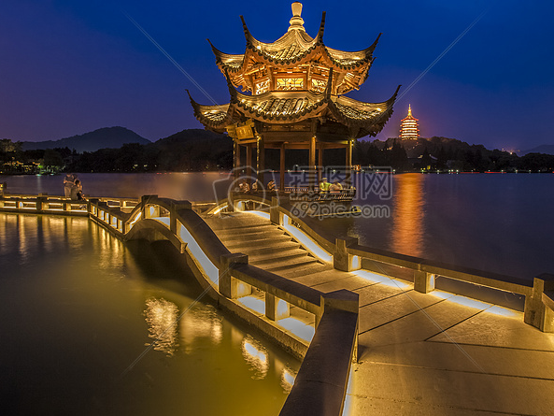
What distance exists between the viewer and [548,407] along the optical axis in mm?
3563

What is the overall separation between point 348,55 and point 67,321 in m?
15.0

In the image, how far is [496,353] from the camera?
4.68m

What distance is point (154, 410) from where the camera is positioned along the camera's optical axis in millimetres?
4887

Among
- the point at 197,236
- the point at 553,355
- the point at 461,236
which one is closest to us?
the point at 553,355

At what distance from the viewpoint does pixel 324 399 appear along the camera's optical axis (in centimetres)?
291

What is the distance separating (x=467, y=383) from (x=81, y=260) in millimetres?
12161

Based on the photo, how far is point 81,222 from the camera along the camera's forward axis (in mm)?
20559

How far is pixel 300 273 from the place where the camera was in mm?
8621

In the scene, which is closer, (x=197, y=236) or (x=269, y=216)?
(x=197, y=236)

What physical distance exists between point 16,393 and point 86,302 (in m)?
3.46

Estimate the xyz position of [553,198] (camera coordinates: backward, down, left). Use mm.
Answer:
(-44960, -1303, -38219)

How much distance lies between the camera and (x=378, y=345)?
498 centimetres

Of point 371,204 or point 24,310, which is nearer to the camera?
point 24,310

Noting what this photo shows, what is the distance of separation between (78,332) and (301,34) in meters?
14.7

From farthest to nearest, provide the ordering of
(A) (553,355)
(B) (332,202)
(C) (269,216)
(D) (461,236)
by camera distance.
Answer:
(D) (461,236) → (B) (332,202) → (C) (269,216) → (A) (553,355)

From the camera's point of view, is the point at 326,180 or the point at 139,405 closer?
the point at 139,405

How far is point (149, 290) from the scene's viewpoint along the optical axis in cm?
946

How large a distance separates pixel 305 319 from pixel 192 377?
80.4 inches

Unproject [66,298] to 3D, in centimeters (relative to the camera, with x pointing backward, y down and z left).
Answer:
(-892, 215, 498)

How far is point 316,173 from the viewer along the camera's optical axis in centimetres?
1609

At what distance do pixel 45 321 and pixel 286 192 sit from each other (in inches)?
414

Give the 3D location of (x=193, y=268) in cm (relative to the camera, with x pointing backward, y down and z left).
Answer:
(-931, 155, 210)
